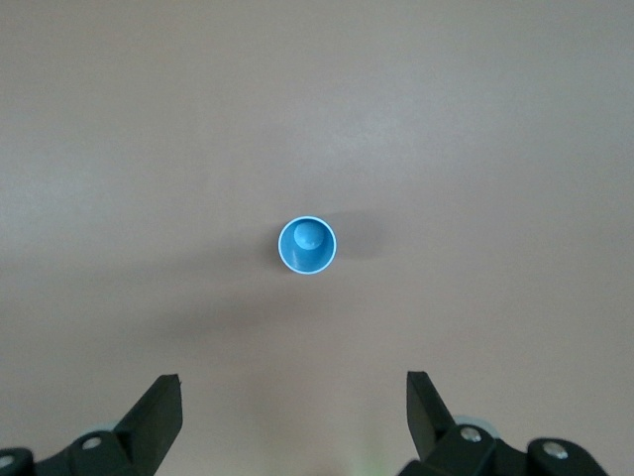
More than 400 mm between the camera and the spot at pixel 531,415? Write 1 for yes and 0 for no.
1
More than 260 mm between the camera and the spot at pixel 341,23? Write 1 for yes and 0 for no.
1
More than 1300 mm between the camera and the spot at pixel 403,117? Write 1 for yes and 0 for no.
0
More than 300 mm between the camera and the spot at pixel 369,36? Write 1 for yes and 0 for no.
1
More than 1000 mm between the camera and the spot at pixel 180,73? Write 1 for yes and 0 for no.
0
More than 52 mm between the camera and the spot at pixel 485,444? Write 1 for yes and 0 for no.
1
